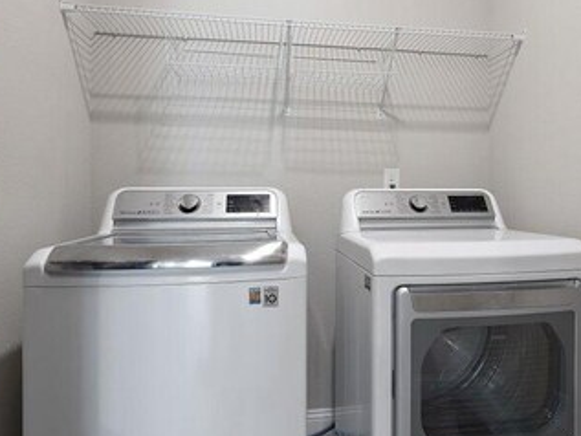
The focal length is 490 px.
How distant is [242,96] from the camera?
2.18 metres

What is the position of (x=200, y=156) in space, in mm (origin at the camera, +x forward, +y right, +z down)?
(2173, -367, -268)

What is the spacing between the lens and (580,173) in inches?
61.1

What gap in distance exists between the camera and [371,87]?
2199mm

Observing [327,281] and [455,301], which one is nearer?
[455,301]

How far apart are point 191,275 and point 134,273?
130mm

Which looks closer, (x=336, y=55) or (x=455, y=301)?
(x=455, y=301)

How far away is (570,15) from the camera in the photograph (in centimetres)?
159

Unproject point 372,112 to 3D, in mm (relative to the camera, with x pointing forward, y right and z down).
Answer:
(2202, 391, -486)

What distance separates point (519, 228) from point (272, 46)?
1.32 metres

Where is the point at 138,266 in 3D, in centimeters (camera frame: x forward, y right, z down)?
(124, -35, 11)

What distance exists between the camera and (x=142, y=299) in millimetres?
1246

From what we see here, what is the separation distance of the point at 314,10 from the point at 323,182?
0.76 meters

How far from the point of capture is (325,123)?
7.19 feet

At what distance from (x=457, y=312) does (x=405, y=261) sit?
19cm

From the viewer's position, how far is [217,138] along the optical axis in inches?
85.7

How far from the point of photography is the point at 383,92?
2.20 metres

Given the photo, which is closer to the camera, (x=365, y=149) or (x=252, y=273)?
(x=252, y=273)

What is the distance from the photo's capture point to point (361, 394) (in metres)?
1.46

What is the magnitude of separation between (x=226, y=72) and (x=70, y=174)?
0.75 metres

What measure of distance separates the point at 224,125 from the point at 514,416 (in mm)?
1572
